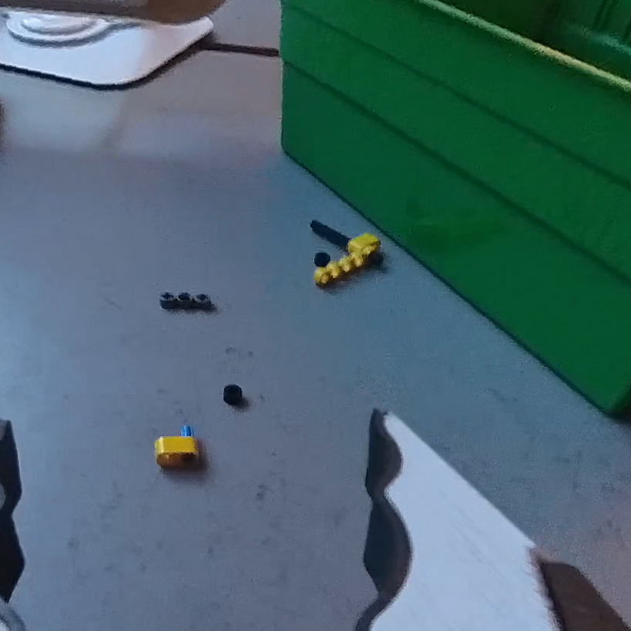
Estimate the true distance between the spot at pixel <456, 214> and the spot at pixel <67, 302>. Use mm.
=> It's about 178 millimetres.
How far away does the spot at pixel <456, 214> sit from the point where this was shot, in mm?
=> Around 309 millimetres.
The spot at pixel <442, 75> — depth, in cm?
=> Estimated at 29.8 centimetres.
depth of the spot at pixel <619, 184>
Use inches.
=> It's about 9.5 inches away.
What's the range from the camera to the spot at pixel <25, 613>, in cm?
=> The spot at pixel <25, 613> sits about 15.7 centimetres away.
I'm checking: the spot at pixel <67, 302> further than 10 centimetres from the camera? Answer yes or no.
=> yes
